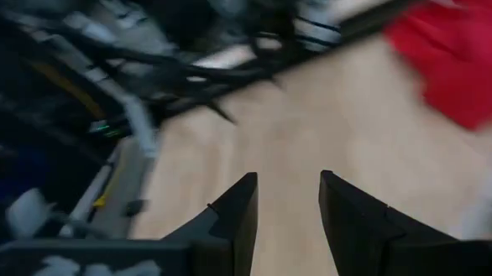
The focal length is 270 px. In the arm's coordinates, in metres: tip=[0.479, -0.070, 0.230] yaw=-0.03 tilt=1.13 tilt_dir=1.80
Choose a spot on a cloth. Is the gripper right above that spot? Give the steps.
Cloth: pixel (473, 52)
Going straight down, the gripper lands: below the image
Error right in the image ≈ 0.165 m
Error up in the image ≈ 0.214 m
Image right, in the arm's axes = (cos(yaw), sin(yaw)) = (cos(-0.03), sin(-0.03)) = (1.000, -0.030)
Image up, in the arm's axes = (-sin(yaw), cos(yaw)) = (0.030, 1.000)
Move = error right × image right + error up × image up = 0.165 × (1.000, -0.030) + 0.214 × (0.030, 1.000) = (0.171, 0.209) m
Target = tip + move = (0.479, -0.070) + (0.171, 0.209) = (0.650, 0.139) m
Length of the move = √(0.171² + 0.209²) = 0.270 m
Lined up (within 0.02 m)? 0.270 ≥ 0.02, so no
